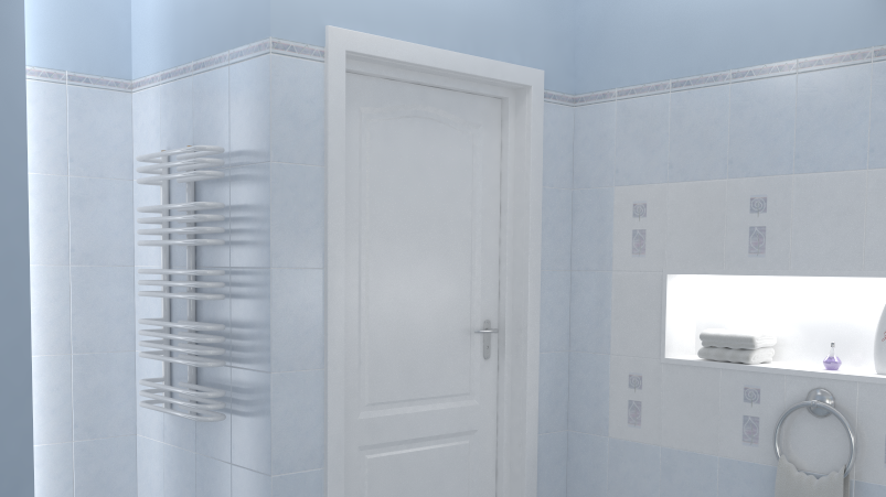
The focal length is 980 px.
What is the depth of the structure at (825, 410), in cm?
324.6
